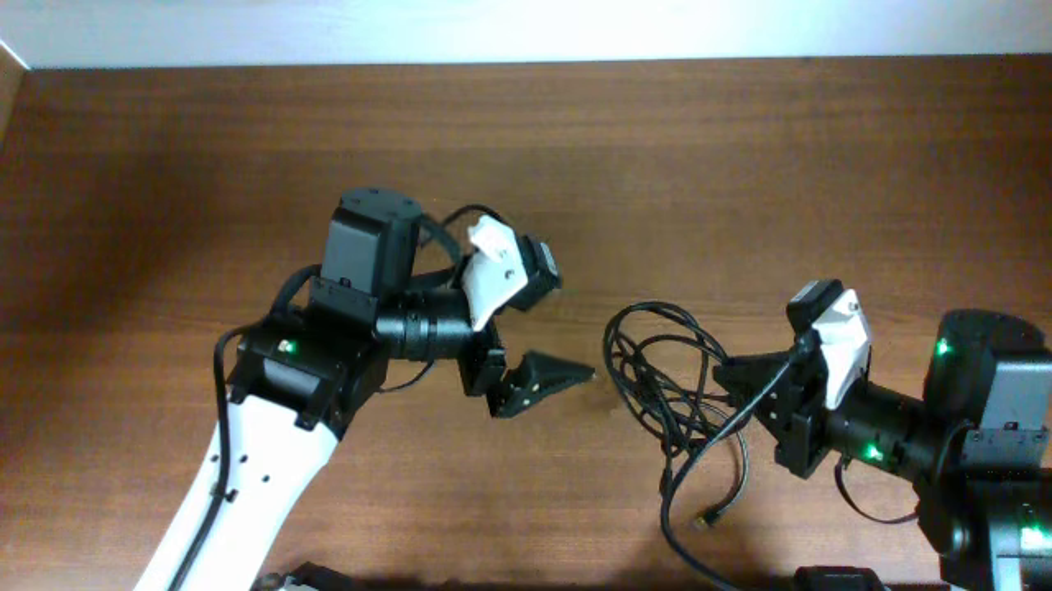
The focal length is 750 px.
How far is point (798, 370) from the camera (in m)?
0.56
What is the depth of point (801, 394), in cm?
55.3
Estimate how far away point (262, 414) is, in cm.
45.7
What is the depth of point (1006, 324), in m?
0.48
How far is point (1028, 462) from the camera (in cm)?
46.4
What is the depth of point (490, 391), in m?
0.59
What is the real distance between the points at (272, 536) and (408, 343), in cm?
16.1
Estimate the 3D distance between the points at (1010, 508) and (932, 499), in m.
0.04
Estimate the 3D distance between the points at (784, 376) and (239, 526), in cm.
38.6
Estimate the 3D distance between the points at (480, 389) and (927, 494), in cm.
31.1
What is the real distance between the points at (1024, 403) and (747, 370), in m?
0.19
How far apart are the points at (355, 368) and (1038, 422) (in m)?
0.42
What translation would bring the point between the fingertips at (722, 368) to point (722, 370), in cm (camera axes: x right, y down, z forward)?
-0.2, 0.1, -0.6
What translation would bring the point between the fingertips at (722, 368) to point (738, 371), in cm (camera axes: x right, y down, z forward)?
0.7, 0.0, -2.3
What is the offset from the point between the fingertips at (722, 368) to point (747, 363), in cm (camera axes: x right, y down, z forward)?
1.3, -0.6, -2.5
